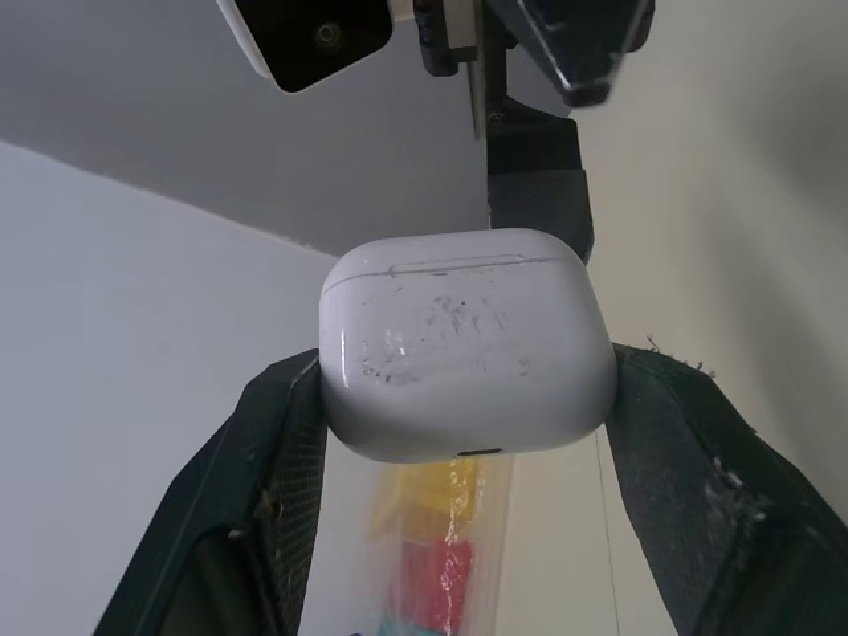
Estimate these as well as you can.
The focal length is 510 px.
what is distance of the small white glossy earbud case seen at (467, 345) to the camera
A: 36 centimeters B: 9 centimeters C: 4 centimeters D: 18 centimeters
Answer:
B
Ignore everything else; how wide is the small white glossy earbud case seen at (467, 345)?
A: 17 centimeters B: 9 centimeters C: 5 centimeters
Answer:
C
